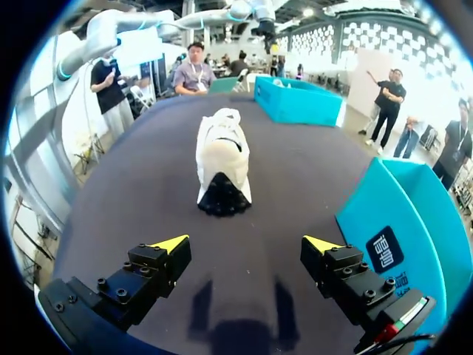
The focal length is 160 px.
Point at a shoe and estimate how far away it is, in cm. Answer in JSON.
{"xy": [222, 151], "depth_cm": 19.4}
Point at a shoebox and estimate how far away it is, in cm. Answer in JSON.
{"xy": [306, 103], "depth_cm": 49.4}
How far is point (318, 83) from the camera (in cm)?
517.7
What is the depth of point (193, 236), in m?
0.22
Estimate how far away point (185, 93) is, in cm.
146.7
